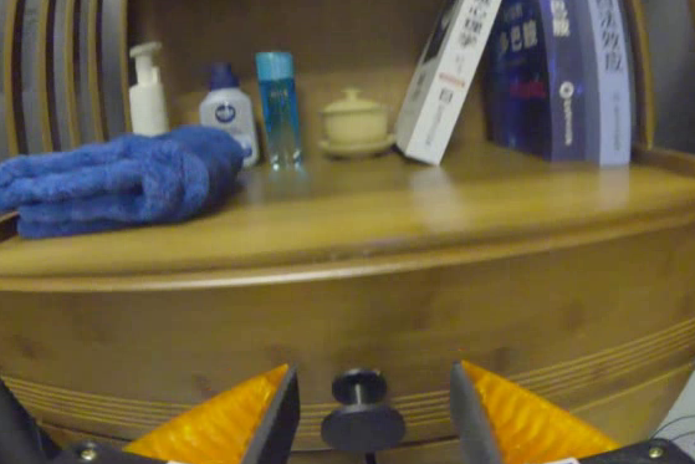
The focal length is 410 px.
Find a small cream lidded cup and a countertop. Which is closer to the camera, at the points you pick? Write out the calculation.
Small cream lidded cup: at (357, 123), depth ≈ 40.7 cm
Countertop: at (371, 222), depth ≈ 20.7 cm
Comparison: 20.7 < 40.7
Answer: countertop
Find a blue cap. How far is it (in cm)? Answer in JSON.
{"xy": [221, 76], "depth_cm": 41.6}
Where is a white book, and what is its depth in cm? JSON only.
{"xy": [455, 56], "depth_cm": 33.1}
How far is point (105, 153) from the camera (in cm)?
21.4
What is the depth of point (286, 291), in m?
0.17
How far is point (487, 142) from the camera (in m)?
0.49
